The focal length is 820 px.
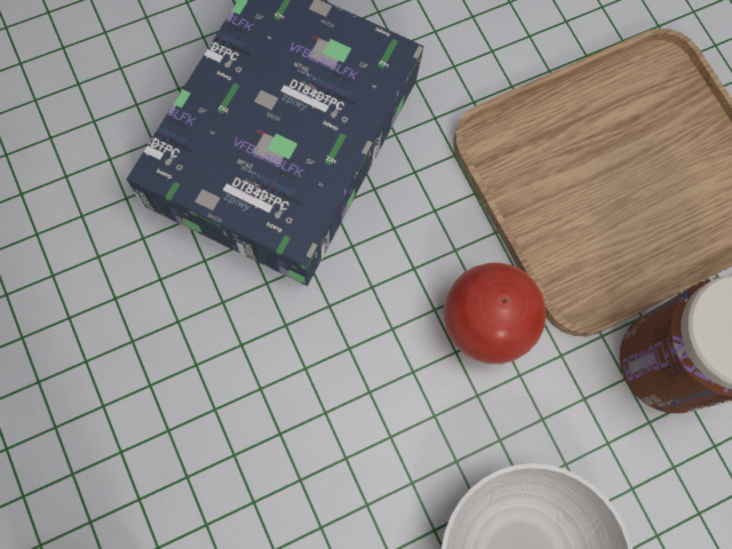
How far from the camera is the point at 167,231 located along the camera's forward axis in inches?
25.45

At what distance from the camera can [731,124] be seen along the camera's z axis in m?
0.69

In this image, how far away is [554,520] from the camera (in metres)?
0.59

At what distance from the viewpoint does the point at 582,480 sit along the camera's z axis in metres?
0.56

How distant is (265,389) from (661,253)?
33.3 centimetres

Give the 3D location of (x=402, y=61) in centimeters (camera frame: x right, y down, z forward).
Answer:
(2.8, -16.5, 63.4)

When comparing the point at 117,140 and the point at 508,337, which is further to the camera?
the point at 117,140

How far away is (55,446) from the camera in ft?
1.96

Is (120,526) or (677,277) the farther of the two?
(677,277)

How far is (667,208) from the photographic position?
670 millimetres

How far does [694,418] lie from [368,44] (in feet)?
1.25

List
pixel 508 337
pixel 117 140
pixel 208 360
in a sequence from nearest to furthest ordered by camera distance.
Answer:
1. pixel 508 337
2. pixel 208 360
3. pixel 117 140

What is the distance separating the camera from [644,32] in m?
0.70

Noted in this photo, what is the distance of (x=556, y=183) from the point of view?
0.67m

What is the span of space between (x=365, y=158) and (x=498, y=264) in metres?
0.13

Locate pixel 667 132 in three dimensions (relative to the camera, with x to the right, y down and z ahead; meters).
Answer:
(0.254, -0.120, 0.689)

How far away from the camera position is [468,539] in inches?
23.00

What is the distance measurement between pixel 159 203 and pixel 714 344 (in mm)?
400

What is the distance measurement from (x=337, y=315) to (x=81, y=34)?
0.32 m

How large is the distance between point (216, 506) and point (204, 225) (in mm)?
206

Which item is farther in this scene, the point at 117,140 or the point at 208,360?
the point at 117,140

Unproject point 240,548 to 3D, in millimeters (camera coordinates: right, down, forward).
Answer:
(-90, 196, 585)

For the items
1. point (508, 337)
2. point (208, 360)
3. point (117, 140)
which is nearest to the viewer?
point (508, 337)
